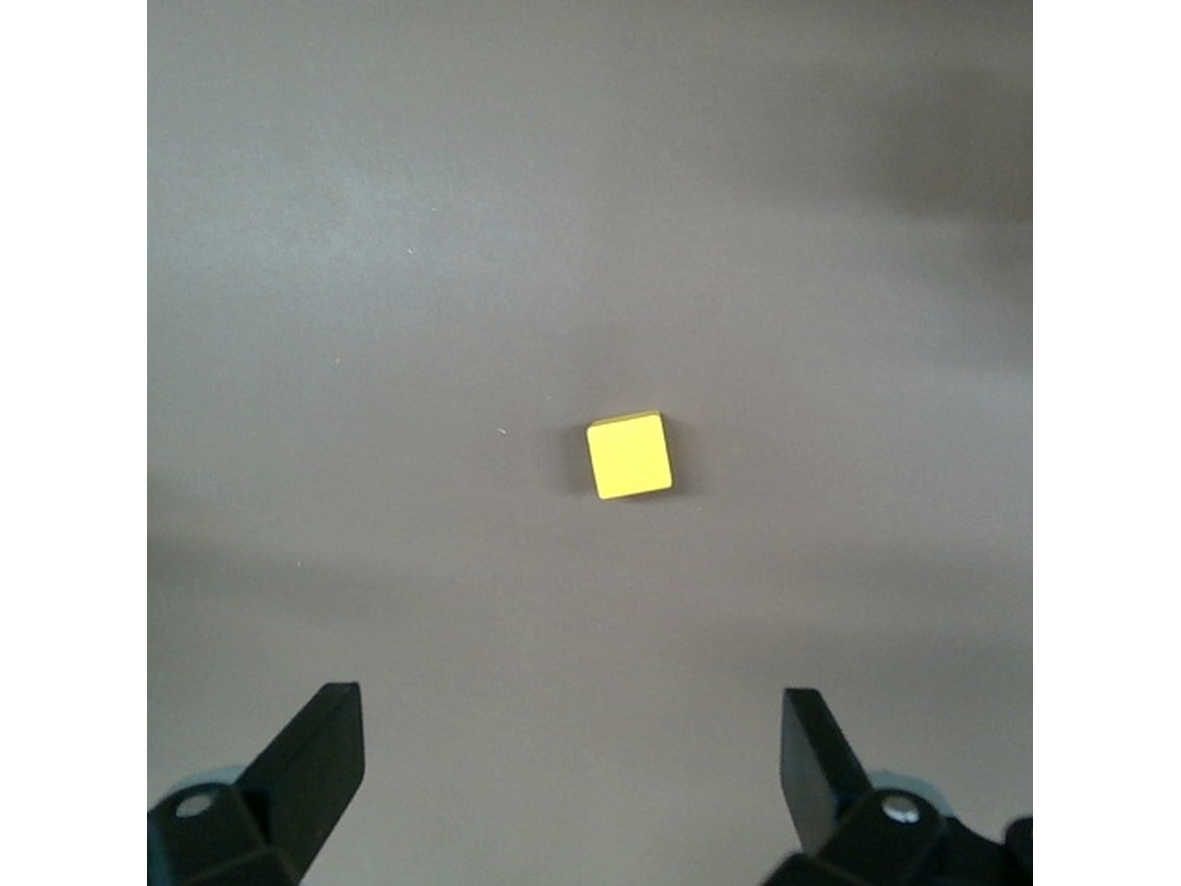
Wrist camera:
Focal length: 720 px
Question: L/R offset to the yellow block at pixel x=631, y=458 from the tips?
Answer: Right by 17 millimeters

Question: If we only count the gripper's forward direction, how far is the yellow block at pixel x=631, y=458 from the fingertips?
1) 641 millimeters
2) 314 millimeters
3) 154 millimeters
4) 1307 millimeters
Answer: 2)

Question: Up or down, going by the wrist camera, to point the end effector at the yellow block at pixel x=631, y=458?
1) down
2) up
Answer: 2)

